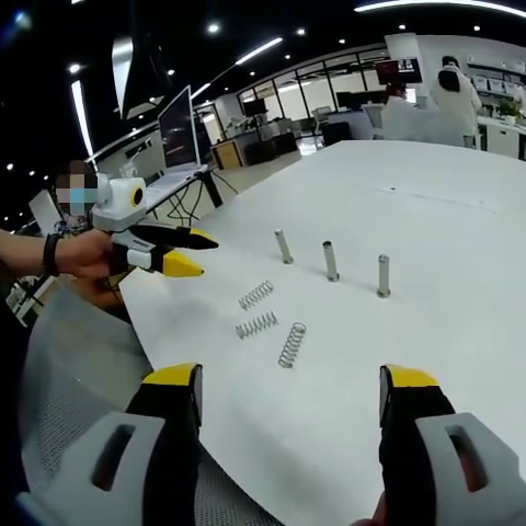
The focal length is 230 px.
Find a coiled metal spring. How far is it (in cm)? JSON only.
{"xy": [247, 329], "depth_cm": 28.6}
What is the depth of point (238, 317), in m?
0.31
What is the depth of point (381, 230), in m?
0.37
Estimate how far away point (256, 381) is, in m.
0.23
